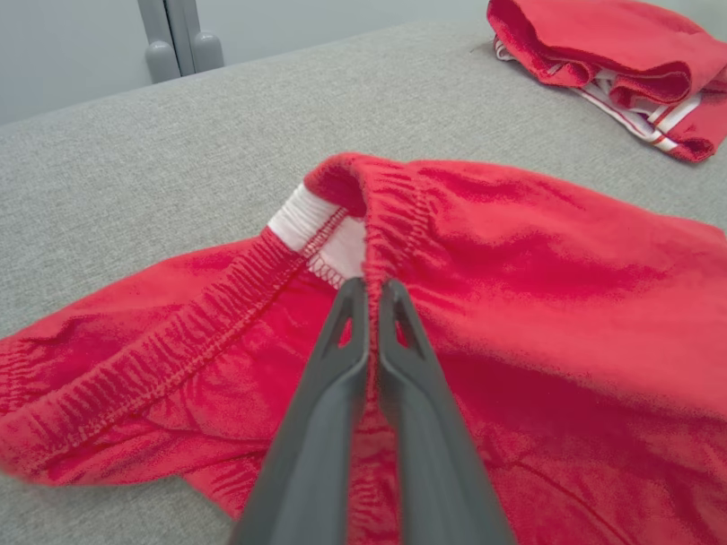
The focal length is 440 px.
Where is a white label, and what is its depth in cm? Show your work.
Position in the image: (310, 227)
Opposite edges: (308, 258), (341, 208)
Apparent span = sqrt((341 - 308)^2 + (258 - 208)^2) = 60 px
Actual span ≈ 2.1 cm
Distance = focal length * actual span / apparent span = 440 * 2.1 / 60 = 15.4 cm
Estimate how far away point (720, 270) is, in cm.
14.9
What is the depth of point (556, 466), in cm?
13.3
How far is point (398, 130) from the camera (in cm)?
27.2
